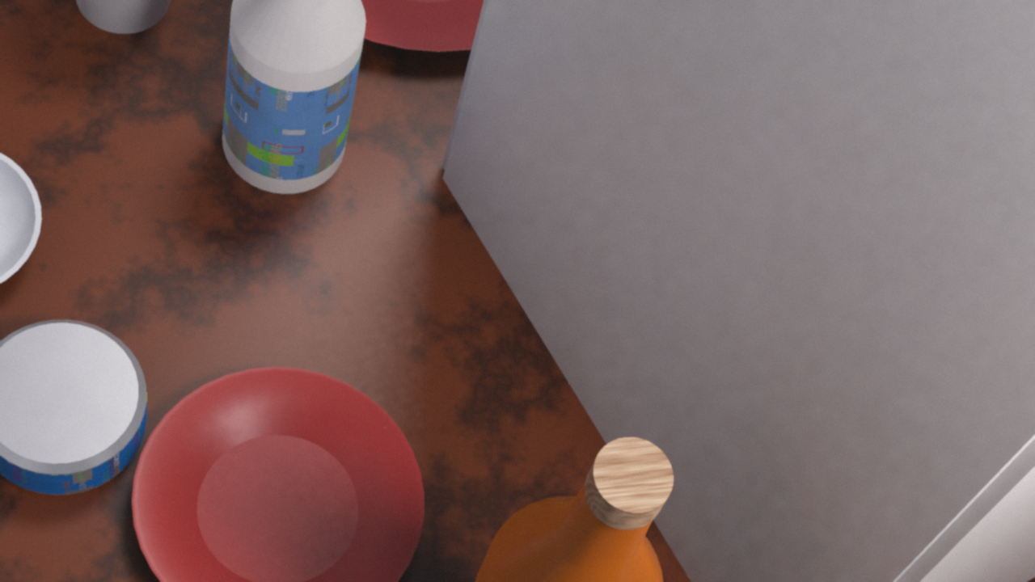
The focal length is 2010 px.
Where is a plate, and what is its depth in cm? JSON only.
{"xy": [277, 484], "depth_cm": 102.9}
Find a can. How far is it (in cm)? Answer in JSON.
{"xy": [68, 406], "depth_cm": 99.7}
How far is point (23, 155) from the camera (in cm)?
109.8
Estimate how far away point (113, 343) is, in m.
1.017
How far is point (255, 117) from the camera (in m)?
1.054
